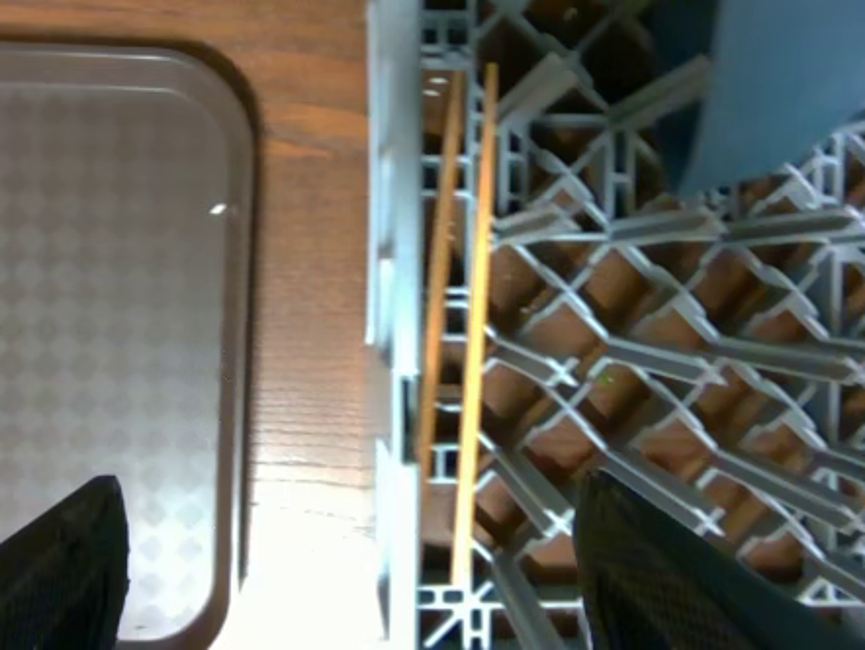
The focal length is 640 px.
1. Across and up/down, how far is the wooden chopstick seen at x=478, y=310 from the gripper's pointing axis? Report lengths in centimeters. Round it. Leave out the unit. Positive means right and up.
[6, -5]
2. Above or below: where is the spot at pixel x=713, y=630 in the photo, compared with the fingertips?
below
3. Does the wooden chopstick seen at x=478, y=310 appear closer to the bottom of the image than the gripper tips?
no
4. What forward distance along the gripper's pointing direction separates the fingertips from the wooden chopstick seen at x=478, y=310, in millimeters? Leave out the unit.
186
